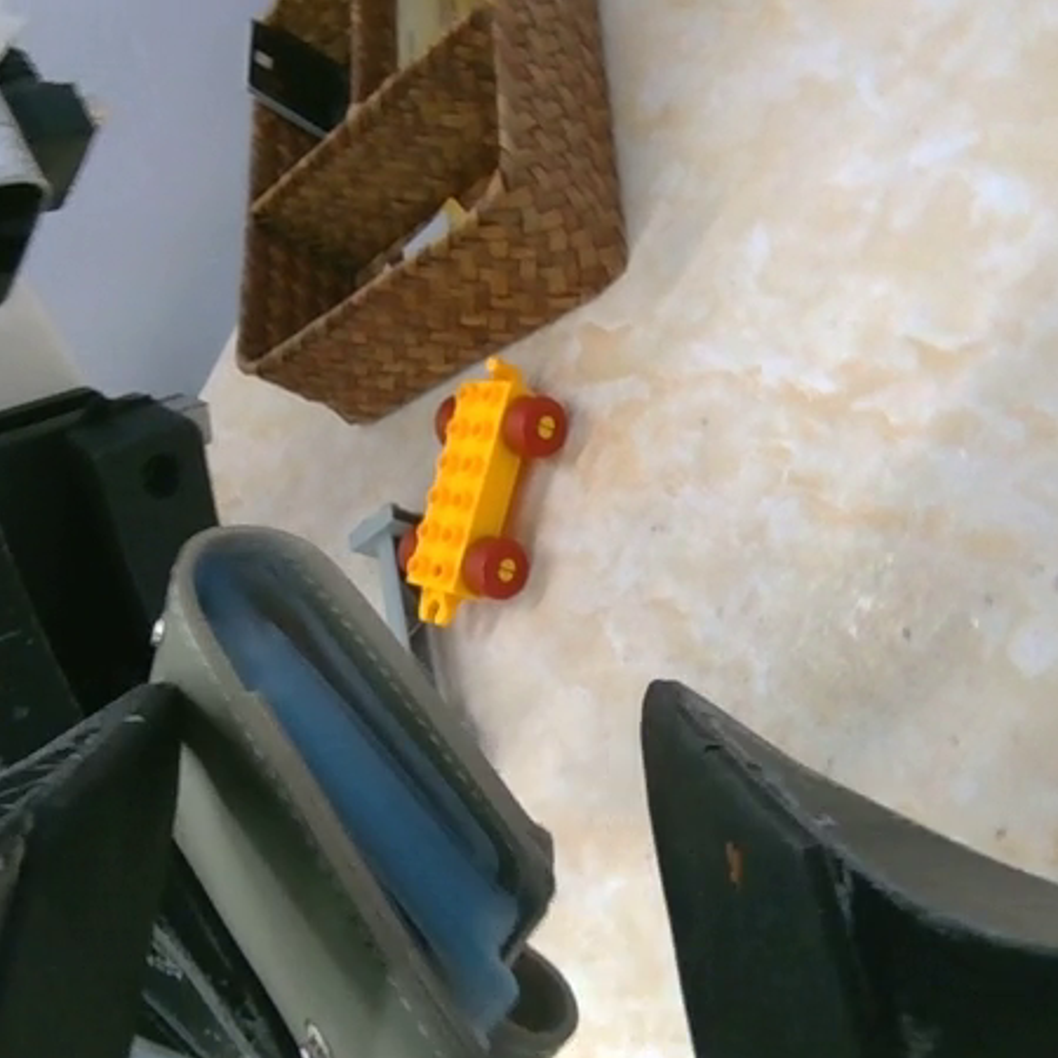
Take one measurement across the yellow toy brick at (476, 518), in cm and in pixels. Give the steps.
Actual span ~ 11.6 cm
Edge pixels: (448, 623), (517, 369)
Apparent span = sqrt((517 - 448)**2 + (623 - 369)**2) = 263 px
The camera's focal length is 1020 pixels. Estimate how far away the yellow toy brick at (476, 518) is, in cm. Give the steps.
Distance from the camera = focal length * actual span / apparent span = 1020 * 11.6 / 263 = 45.0 cm
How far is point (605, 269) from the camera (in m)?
0.442
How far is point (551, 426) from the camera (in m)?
0.442
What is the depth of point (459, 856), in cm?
12.2
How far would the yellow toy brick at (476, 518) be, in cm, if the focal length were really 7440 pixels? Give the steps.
Distance from the camera = focal length * actual span / apparent span = 7440 * 11.6 / 263 = 328.2 cm
